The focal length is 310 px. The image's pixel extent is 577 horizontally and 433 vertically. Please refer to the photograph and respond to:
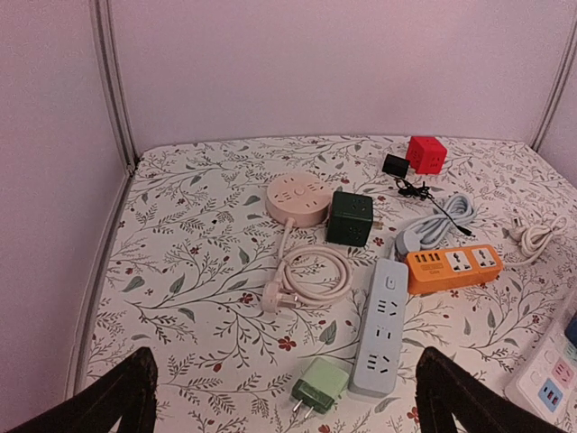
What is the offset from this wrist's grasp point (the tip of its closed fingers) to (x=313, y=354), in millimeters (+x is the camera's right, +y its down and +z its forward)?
(29, 102, 216)

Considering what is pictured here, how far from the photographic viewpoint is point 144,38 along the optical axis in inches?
18.34

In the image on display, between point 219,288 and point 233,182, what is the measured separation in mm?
218

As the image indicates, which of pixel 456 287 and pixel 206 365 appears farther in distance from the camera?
pixel 456 287

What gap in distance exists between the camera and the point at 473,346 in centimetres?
30.6

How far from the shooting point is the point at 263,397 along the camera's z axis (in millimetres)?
269

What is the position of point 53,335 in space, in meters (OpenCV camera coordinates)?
(-0.286, 0.152, 0.283)

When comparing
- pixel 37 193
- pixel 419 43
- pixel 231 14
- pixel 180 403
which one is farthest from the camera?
pixel 419 43

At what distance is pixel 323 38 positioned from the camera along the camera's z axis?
528 millimetres

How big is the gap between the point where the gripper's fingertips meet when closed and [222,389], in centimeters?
23.1

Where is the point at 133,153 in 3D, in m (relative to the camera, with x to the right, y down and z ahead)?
(-0.331, -0.126, 0.607)

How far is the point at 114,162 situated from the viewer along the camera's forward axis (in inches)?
21.52

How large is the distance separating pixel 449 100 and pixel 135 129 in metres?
0.74

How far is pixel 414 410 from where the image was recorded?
25.5 cm

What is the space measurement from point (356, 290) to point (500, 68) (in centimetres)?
70.6

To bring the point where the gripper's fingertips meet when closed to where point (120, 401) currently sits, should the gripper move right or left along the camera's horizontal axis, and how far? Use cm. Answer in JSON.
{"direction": "left", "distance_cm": 4.7}

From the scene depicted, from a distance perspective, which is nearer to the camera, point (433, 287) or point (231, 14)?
point (433, 287)

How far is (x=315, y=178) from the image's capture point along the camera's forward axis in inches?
19.59

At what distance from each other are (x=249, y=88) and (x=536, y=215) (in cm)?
66.2

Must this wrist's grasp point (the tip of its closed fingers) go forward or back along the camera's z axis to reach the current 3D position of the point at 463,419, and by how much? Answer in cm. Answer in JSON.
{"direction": "back", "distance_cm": 3.2}

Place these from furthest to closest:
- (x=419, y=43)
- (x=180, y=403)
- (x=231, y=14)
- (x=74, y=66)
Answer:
(x=419, y=43) > (x=231, y=14) > (x=74, y=66) > (x=180, y=403)

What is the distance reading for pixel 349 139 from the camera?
670 millimetres

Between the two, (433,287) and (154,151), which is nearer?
(433,287)

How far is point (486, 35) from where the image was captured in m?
0.54

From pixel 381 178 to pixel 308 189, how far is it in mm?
172

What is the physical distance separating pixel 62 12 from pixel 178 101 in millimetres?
297

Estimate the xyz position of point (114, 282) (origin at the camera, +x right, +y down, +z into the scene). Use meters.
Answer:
(-0.228, 0.095, 0.360)
